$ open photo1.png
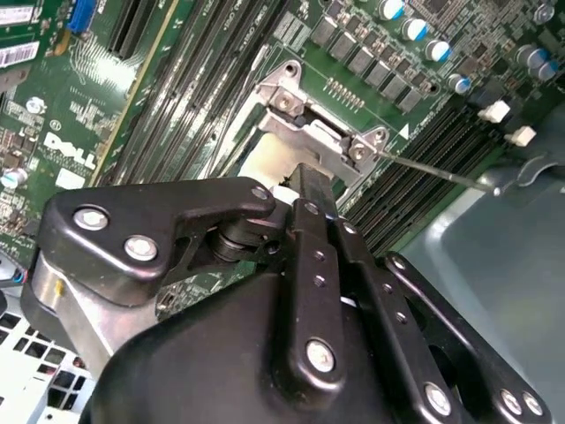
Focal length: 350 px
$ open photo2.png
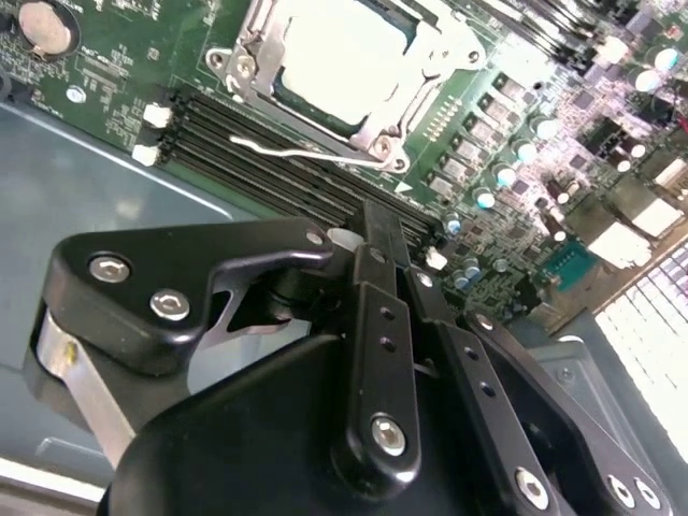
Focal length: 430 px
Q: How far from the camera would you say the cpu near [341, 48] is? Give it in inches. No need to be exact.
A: about 7 inches
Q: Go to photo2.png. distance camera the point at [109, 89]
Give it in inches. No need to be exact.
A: about 8 inches
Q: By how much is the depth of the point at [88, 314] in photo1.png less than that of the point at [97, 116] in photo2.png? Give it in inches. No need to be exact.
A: 5 inches
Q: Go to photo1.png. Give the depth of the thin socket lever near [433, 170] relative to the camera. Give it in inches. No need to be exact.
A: about 6 inches
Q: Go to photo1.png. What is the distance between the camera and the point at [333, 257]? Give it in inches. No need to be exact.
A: about 4 inches
